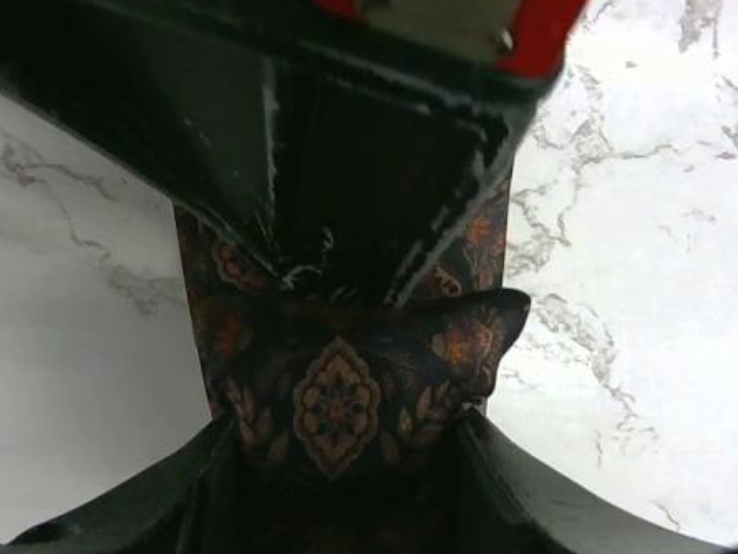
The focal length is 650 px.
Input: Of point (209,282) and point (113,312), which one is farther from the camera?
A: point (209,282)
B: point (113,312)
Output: B
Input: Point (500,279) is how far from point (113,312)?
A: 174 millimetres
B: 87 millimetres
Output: B
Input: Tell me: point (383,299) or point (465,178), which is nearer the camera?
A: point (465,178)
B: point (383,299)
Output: A
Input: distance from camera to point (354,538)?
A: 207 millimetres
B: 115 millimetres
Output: B
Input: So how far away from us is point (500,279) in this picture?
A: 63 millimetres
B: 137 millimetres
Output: B
